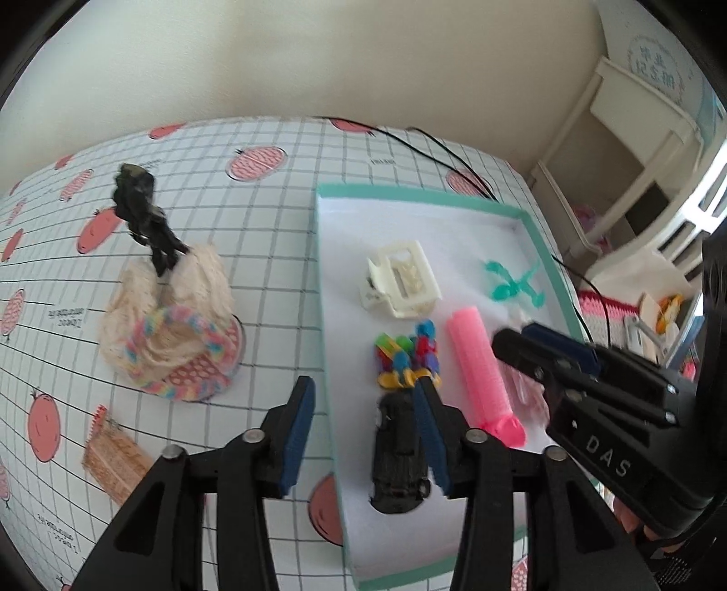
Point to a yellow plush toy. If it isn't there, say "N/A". N/A
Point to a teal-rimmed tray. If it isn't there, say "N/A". (326, 318)
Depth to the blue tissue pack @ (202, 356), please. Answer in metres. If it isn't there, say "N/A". N/A
